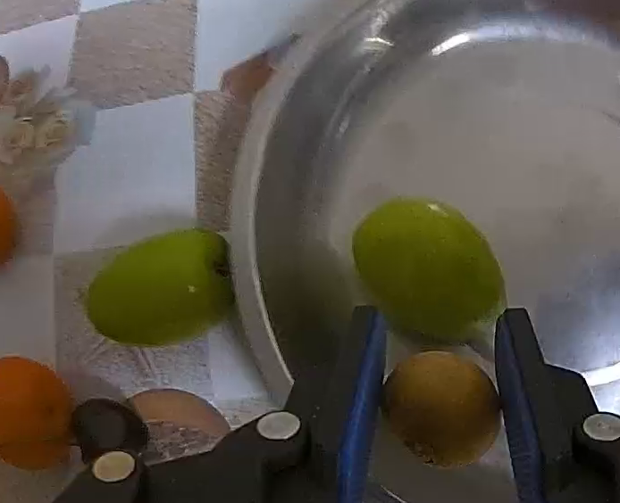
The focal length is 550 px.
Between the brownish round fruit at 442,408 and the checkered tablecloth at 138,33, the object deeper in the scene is the checkered tablecloth.
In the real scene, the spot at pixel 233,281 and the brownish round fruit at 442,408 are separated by 9.0 cm, point to point.
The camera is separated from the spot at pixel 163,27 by 23.5 cm.
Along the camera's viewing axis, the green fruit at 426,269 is 16.3 cm out.
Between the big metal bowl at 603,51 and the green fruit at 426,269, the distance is 13.6 cm.
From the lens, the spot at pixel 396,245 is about 16.5 cm away.
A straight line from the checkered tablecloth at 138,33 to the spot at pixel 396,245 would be 16.3 cm long.
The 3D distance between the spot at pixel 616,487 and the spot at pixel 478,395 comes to 4.7 cm.
